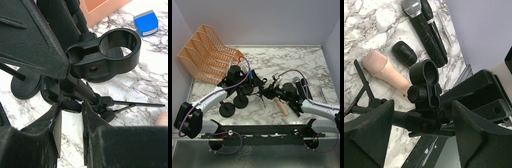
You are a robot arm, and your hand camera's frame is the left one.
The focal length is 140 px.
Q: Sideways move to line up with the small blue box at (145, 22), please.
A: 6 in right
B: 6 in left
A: A: 6 in right
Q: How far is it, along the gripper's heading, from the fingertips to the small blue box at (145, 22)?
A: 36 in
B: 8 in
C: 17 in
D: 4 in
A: B: 8 in
